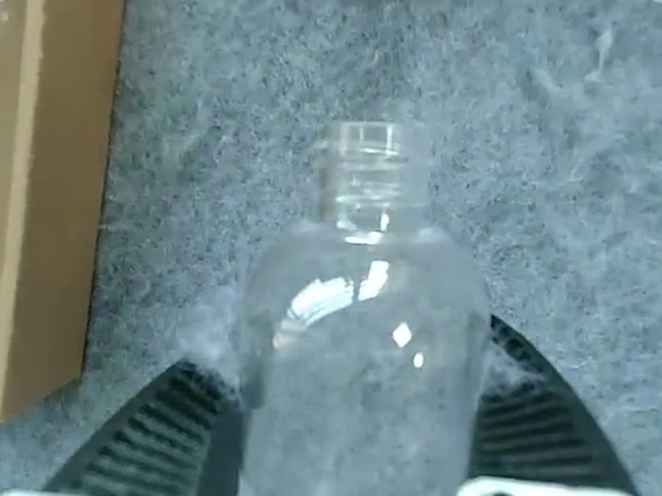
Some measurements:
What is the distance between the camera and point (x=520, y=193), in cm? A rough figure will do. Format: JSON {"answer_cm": 17}
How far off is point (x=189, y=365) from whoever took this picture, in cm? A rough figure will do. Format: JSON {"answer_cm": 11}
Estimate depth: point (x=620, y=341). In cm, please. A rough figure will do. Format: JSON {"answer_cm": 17}
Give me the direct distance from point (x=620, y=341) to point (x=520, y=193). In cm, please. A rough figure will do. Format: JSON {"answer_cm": 5}
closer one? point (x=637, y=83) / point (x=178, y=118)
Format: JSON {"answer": "point (x=637, y=83)"}
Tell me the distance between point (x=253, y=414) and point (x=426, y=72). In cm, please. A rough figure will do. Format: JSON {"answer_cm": 11}
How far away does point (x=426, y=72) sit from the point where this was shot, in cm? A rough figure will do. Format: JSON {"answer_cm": 17}
